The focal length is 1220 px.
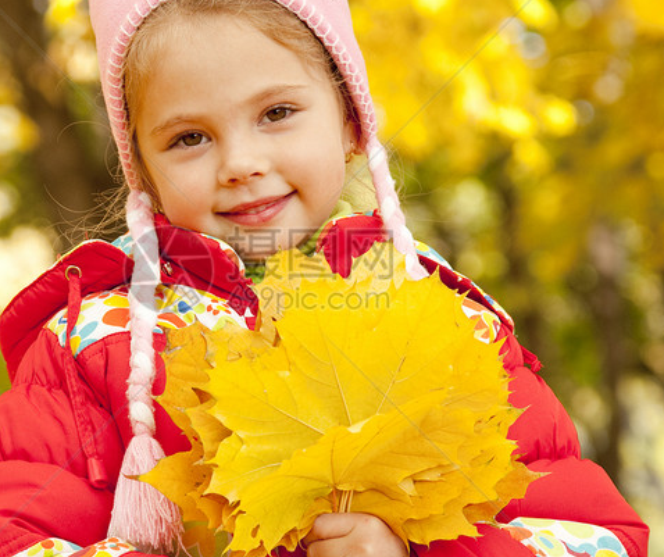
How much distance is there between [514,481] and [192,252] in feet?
1.83

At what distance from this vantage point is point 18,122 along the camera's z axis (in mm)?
8887

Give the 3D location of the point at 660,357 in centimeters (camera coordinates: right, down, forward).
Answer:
(335, 81, 1266)

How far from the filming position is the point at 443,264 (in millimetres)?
1870

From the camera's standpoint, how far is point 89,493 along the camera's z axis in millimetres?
1593

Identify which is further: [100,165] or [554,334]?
[554,334]

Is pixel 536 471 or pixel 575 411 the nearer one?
pixel 536 471

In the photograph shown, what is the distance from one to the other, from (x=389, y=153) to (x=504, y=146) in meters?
6.39

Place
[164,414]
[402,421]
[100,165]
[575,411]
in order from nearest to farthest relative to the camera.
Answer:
[402,421] < [164,414] < [100,165] < [575,411]

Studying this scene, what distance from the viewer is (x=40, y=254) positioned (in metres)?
11.1

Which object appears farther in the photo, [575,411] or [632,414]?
[632,414]

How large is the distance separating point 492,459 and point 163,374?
0.47 metres

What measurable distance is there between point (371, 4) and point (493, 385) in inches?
113

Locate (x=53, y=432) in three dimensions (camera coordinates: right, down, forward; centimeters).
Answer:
(-37, 21, 160)

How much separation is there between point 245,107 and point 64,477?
550 mm

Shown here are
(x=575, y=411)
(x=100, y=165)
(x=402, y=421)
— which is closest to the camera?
(x=402, y=421)

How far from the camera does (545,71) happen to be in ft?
20.8

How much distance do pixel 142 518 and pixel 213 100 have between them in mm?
561

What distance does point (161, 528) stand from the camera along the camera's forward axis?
1530mm

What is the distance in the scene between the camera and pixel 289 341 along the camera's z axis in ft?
4.54

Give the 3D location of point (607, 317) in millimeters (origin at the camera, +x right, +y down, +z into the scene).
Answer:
(2058, 291, 9242)

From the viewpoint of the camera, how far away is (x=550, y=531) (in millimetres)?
1630

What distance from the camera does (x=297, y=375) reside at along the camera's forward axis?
138 cm
